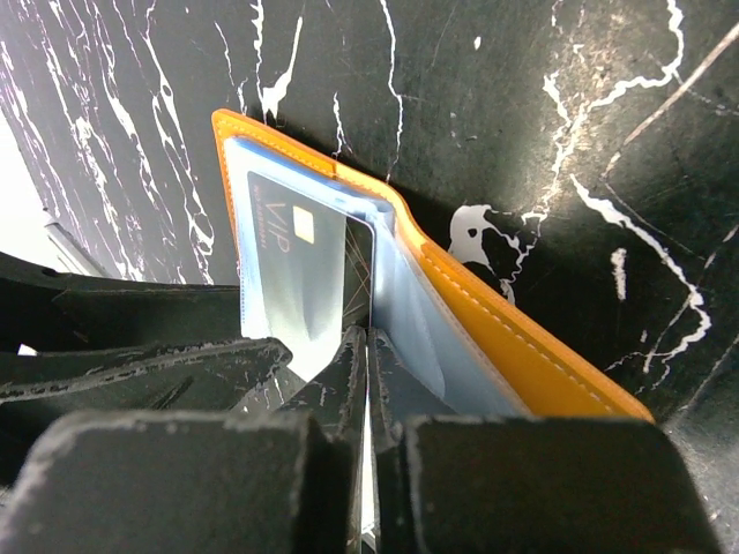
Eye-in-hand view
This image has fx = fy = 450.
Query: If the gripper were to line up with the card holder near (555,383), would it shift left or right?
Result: right
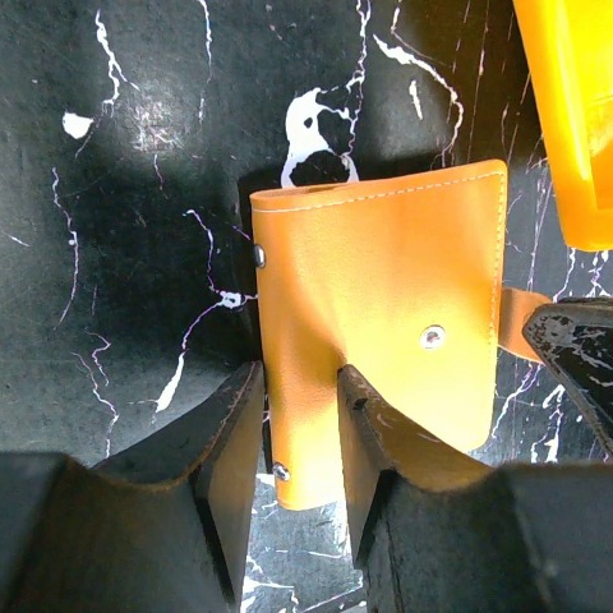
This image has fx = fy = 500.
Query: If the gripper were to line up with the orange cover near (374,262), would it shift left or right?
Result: right
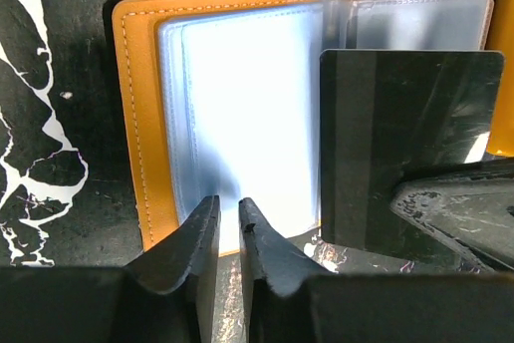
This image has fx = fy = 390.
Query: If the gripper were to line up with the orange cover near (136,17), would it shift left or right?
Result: left
